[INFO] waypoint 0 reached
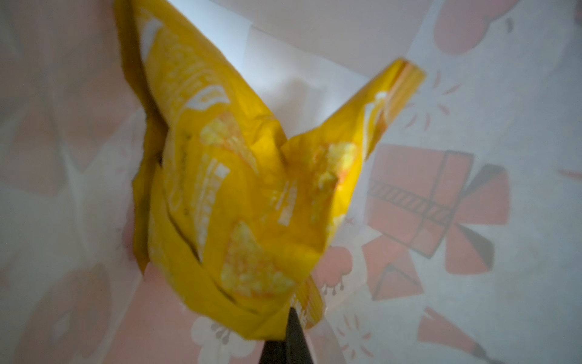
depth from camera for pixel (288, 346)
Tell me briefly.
I'd estimate 64 millimeters.
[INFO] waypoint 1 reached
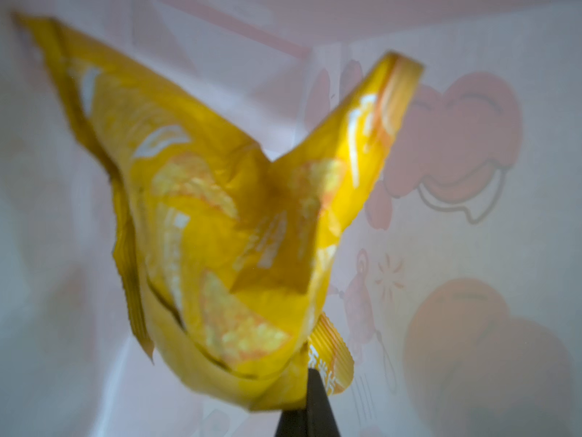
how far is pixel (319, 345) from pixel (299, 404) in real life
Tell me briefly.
32 millimeters or so.
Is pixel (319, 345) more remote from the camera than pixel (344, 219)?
yep
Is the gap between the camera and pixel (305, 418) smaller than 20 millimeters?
nope
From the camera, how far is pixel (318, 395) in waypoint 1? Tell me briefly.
Depth: 67 millimeters.
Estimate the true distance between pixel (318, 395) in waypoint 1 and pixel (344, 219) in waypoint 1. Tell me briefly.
roughly 47 millimeters
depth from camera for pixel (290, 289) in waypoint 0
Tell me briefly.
I'd say 73 millimeters.
